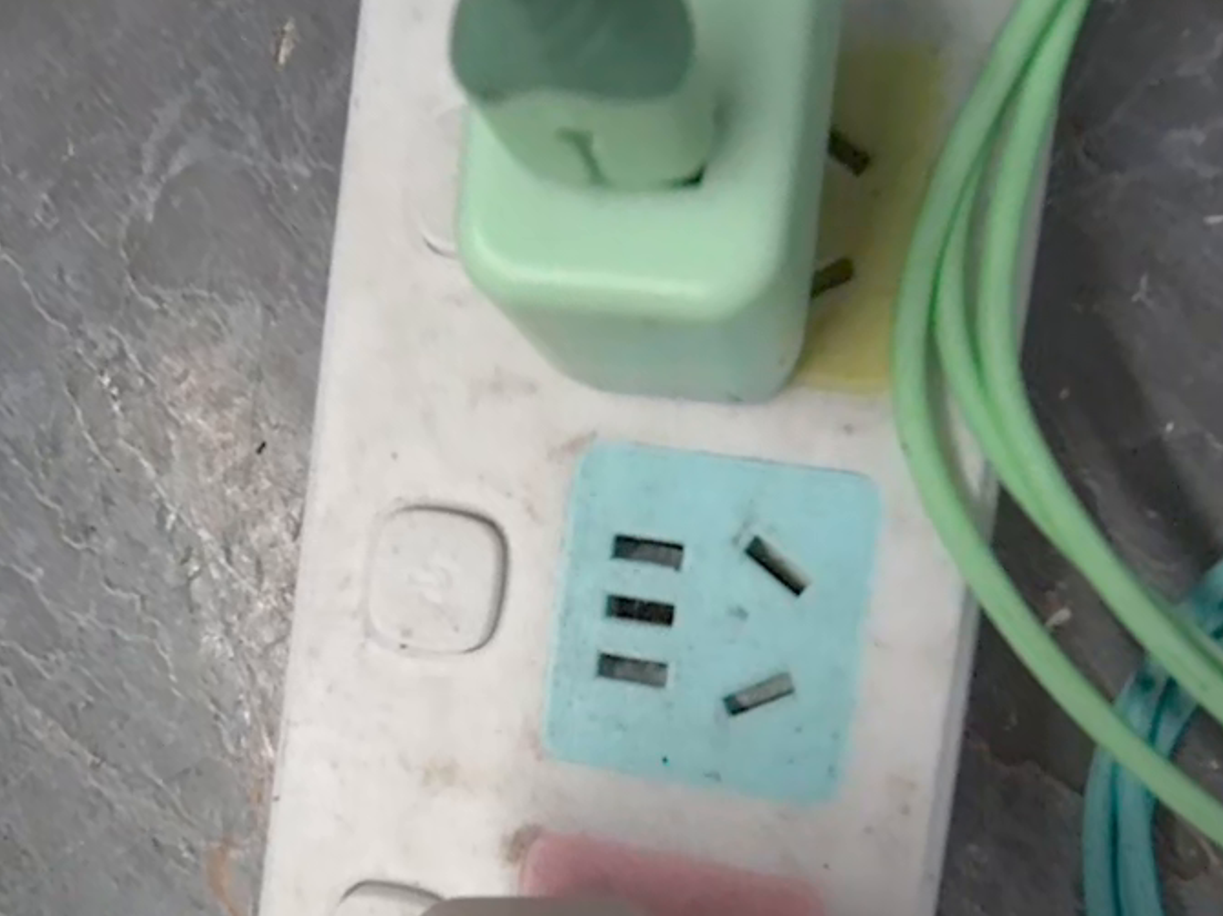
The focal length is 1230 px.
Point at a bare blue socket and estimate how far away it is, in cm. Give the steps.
Pixel: (707, 628)
Endpoints: (557, 603), (863, 643)
Apparent size = √((863 - 557)² + (643 - 603)²) = 309 px
Actual size ≈ 3.4 cm
Depth = focal length · actual size / apparent size = 1230 · 3.4 / 309 = 13.5 cm
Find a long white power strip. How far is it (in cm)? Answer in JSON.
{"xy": [351, 648], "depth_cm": 14.4}
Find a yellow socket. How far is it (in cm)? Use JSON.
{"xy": [888, 132], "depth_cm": 12.9}
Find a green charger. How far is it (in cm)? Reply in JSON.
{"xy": [652, 172], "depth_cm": 8.6}
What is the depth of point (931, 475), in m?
0.128
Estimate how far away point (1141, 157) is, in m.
0.152
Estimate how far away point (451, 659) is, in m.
0.142
